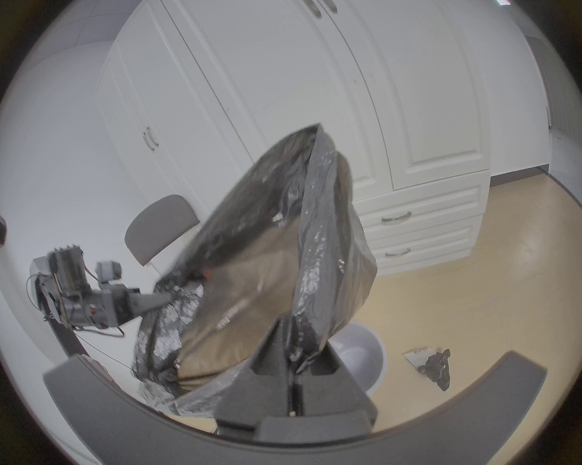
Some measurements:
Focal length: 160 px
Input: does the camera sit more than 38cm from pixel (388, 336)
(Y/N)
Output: Y
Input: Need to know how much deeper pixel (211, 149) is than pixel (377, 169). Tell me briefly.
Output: Close to 7.1cm.
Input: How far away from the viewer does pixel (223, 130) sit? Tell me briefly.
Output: 43.6cm.
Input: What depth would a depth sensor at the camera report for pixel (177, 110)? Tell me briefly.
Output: That's 40.3cm.
